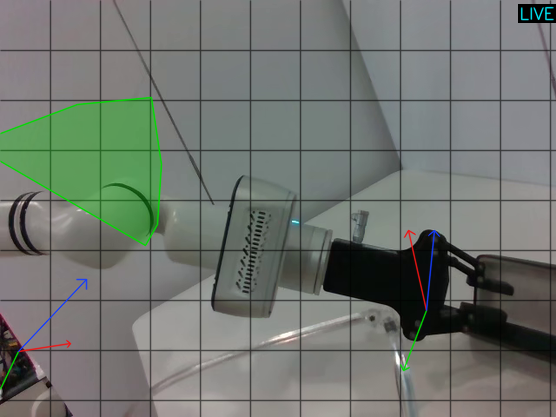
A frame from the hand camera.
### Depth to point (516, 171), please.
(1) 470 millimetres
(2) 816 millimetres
(2) 816 millimetres

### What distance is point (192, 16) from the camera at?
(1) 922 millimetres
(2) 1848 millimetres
(1) 922 millimetres

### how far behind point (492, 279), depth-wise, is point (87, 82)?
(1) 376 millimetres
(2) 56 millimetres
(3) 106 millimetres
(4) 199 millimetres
(1) 376 millimetres

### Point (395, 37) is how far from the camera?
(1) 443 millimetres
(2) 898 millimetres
(2) 898 millimetres

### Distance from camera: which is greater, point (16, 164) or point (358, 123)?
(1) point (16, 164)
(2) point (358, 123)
(2) point (358, 123)

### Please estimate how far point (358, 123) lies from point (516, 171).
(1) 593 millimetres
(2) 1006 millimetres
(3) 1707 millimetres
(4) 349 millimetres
(4) 349 millimetres

